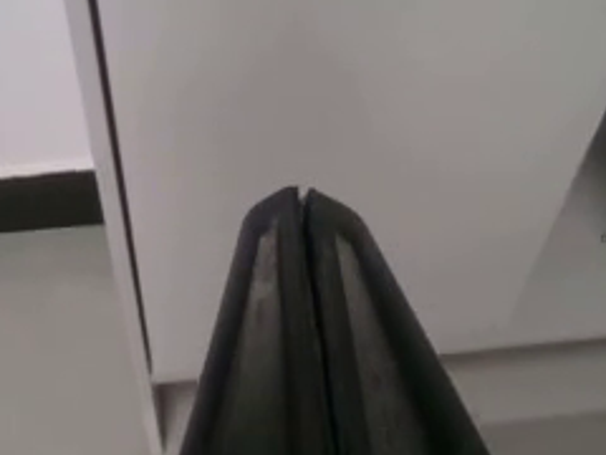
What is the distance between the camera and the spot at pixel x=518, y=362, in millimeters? about 615 mm
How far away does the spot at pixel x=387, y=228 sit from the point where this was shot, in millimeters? about 395 mm
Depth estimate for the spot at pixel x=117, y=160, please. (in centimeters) about 32.7 cm
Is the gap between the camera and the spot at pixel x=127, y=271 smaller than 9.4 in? no
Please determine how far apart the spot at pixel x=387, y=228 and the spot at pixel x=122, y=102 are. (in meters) about 0.147 m
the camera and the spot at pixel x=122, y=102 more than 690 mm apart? no
